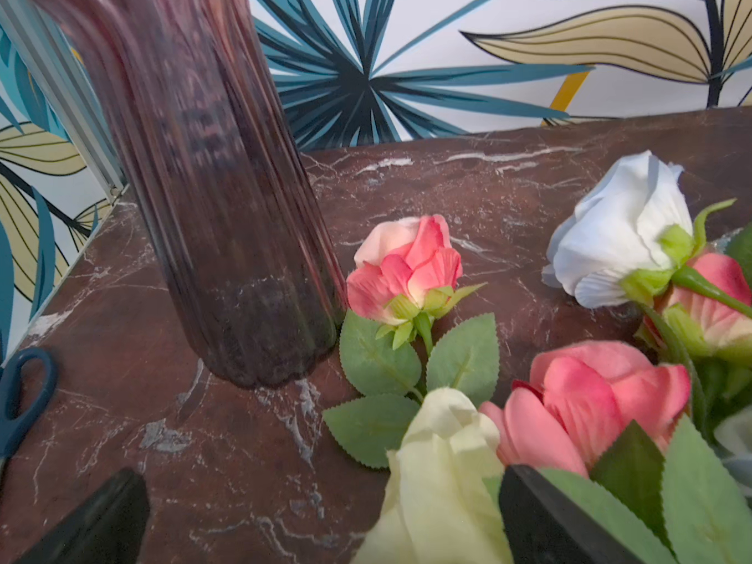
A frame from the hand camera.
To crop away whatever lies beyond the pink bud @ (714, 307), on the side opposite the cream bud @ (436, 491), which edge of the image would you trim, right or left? right
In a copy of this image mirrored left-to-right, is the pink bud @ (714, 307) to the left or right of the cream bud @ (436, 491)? left
